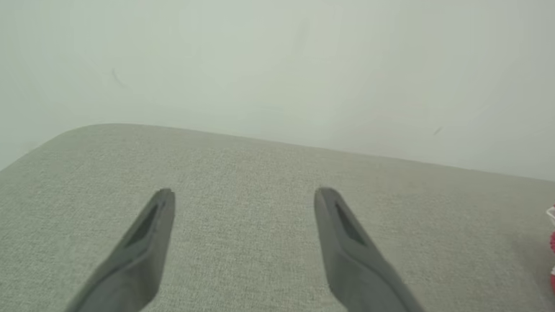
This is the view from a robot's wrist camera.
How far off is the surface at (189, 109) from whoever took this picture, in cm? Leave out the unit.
64.4
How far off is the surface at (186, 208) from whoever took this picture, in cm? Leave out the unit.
31.0
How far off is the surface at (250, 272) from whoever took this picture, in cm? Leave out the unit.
25.3
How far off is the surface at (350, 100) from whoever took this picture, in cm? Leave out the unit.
63.9
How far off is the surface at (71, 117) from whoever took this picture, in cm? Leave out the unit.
64.8
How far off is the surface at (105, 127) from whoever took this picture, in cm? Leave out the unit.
48.5
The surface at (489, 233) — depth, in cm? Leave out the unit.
34.1
